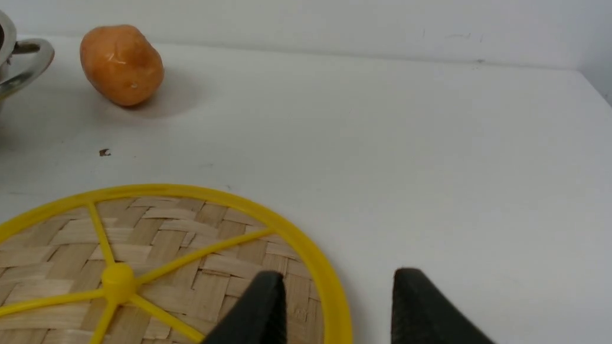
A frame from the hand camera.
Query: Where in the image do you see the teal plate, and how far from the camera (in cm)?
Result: I don't see any teal plate in this image.
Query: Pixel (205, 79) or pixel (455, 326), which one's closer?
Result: It's pixel (455, 326).
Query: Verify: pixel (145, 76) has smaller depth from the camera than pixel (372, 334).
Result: No
